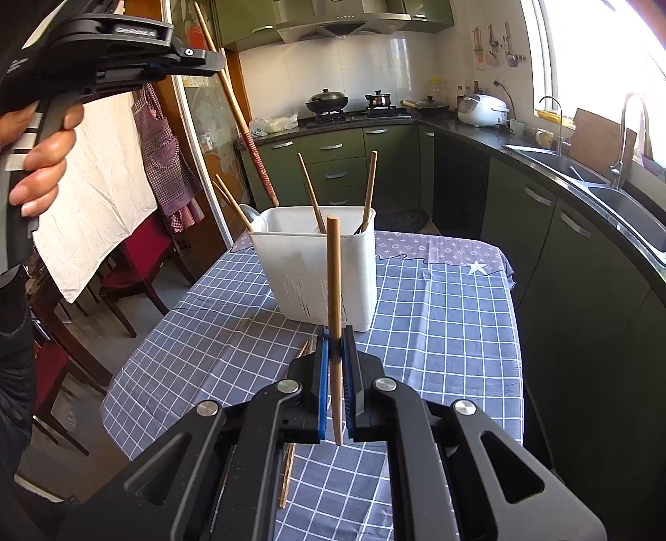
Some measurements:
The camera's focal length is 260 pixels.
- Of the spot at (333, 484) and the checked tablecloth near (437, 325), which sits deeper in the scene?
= checked tablecloth near (437, 325)
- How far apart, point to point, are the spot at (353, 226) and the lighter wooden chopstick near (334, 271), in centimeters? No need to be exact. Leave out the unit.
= 19
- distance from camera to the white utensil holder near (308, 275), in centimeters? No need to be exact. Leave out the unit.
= 30
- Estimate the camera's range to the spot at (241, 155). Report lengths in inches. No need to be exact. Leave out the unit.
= 63
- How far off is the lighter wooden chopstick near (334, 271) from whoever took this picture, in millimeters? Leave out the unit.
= 111
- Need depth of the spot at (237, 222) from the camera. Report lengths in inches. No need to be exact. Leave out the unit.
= 61
